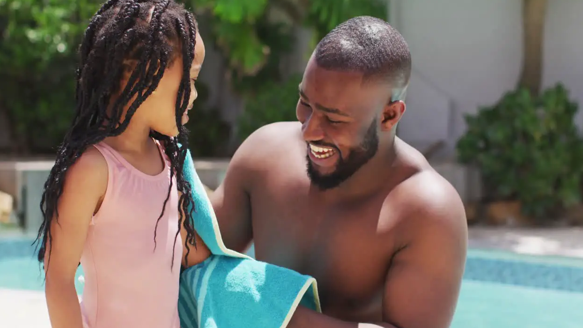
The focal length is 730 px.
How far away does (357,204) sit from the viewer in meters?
2.24

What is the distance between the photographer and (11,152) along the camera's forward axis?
505 inches

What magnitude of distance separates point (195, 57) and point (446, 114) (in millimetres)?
9318

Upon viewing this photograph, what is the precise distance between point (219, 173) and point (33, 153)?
6056 millimetres

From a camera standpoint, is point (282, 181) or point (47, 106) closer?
point (282, 181)

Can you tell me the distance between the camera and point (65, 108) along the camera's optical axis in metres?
11.8

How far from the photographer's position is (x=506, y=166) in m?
8.69

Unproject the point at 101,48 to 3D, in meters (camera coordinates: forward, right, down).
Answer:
(1.68, -0.44, -0.27)

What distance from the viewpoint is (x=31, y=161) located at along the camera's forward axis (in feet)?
30.8

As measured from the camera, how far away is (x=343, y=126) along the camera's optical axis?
2.11m

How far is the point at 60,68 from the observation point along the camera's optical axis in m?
12.1

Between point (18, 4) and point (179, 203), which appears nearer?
point (179, 203)

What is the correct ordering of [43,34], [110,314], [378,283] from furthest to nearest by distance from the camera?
1. [43,34]
2. [378,283]
3. [110,314]

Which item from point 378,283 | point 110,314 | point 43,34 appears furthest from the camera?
point 43,34

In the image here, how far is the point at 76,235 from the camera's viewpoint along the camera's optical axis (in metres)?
1.64

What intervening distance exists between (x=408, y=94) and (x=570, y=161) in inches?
117

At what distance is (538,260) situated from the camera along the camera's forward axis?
21.0 feet

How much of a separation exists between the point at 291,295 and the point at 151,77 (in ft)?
2.35

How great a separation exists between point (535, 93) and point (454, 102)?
1.50 meters

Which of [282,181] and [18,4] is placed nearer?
[282,181]

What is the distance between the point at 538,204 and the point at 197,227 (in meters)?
7.14

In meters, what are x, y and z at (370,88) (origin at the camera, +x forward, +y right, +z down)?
(2.08, 0.22, -0.21)

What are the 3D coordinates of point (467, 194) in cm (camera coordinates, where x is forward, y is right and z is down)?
(891, 214, 37)
